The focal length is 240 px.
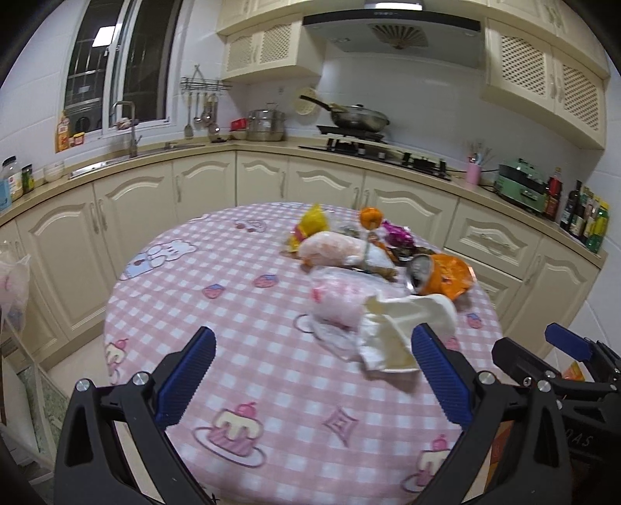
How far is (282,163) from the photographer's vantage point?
1149 mm

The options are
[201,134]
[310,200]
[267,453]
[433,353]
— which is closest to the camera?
[433,353]

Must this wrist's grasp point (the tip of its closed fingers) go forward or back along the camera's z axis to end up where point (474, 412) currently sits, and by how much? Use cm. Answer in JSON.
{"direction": "back", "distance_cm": 7.8}

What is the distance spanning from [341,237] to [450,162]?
127.2 centimetres

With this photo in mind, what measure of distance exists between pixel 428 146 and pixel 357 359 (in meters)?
1.413

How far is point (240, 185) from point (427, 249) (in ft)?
4.103

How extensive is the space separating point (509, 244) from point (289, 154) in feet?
3.549

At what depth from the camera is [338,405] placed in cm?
16.2

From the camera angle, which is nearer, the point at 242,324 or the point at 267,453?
the point at 267,453

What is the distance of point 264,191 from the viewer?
1278 millimetres

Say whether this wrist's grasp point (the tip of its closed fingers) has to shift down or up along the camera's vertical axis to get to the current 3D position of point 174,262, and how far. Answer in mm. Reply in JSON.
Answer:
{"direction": "up", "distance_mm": 31}

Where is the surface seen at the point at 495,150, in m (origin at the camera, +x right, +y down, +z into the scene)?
(1.049, -0.630, 0.968)

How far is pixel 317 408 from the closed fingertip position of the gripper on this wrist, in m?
0.084

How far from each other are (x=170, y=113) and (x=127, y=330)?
1785 mm

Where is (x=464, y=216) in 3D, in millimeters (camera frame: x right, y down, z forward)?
(591, -168, 788)

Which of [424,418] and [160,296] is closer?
[424,418]

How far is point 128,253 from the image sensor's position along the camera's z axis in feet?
2.969

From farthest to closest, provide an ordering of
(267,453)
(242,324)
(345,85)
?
(345,85) → (242,324) → (267,453)

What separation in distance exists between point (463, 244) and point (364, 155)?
0.583 meters

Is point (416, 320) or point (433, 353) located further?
point (416, 320)

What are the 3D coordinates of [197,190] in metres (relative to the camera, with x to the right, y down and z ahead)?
(-0.629, -0.381, 1.158)

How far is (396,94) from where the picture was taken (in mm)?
1156

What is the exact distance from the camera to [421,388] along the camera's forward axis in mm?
175

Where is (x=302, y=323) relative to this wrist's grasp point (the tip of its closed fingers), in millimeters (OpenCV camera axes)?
(-11, 30, 109)

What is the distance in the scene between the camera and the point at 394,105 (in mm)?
1195

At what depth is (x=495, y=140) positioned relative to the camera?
3.087 feet

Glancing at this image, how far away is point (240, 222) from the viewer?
440 mm
